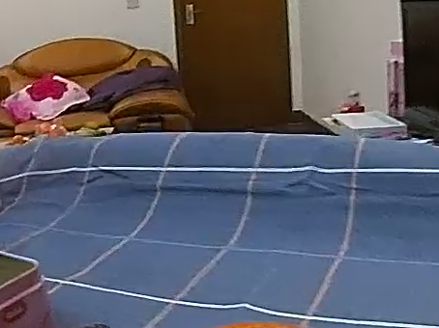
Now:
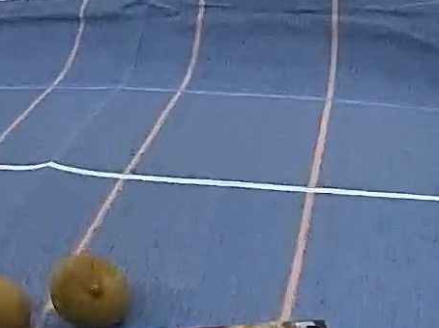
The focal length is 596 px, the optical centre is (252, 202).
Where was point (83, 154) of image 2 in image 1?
[270, 300]
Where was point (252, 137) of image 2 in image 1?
[405, 292]
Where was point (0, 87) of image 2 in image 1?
[178, 243]
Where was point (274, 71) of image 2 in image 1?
[414, 243]
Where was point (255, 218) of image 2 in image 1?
out of view
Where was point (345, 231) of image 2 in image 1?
out of view
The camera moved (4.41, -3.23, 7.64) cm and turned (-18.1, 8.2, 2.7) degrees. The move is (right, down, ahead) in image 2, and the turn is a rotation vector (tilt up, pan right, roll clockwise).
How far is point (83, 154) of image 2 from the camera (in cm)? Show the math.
In image 1: (270, 300)
Lens distortion: too large to triangulate
Estimated depth ≈ 30.0 cm
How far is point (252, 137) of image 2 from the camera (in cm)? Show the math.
In image 1: (405, 292)
Lens distortion: too large to triangulate
Estimated depth ≈ 30.7 cm
